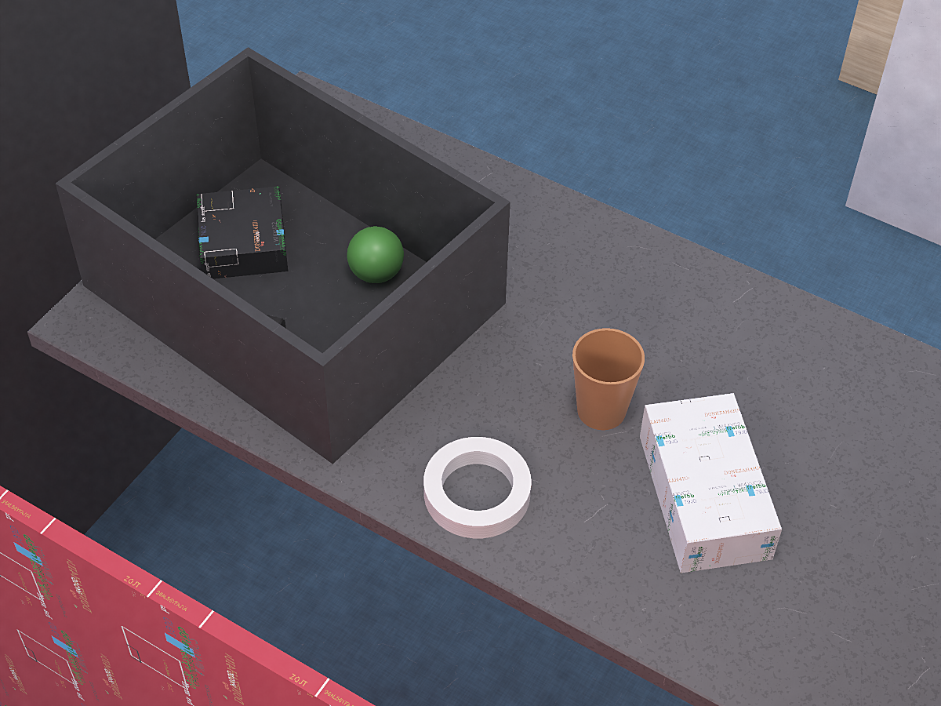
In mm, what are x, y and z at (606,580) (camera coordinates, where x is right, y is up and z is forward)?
(140, -233, 1595)

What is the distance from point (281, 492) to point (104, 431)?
12.58 inches

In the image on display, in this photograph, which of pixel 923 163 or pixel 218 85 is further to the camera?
pixel 923 163

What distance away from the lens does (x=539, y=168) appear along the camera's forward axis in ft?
10.203

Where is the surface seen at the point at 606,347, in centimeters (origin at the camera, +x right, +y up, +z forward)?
(14.9, 0.6, 169.6)

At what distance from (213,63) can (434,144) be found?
1.433 m

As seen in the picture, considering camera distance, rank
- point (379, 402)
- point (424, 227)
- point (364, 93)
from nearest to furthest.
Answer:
point (379, 402) < point (424, 227) < point (364, 93)

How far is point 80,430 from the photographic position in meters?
2.408

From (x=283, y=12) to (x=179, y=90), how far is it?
1.214 metres

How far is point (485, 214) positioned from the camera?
1685 millimetres

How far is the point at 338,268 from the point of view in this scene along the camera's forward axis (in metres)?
1.857

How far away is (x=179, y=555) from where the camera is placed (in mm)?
2533

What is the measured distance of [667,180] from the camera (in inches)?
121.73

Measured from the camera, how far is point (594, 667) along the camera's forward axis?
2416mm

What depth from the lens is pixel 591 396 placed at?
1662mm

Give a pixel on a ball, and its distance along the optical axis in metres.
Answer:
(375,254), 1.794 metres

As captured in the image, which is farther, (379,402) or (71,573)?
(379,402)

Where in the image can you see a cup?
[605, 365]

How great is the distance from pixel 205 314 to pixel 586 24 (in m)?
1.936
